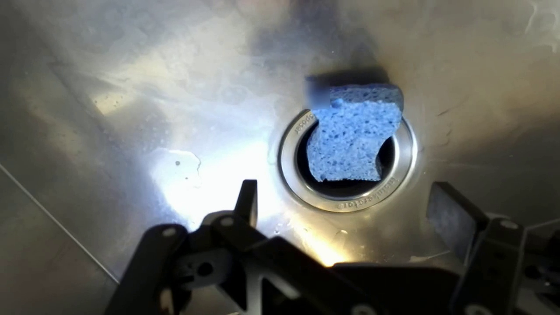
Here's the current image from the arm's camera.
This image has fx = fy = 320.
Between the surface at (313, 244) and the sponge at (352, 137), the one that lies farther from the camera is the surface at (313, 244).
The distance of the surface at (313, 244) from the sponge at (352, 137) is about 0.131 metres.
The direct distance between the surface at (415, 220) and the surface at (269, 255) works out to 0.262 metres.
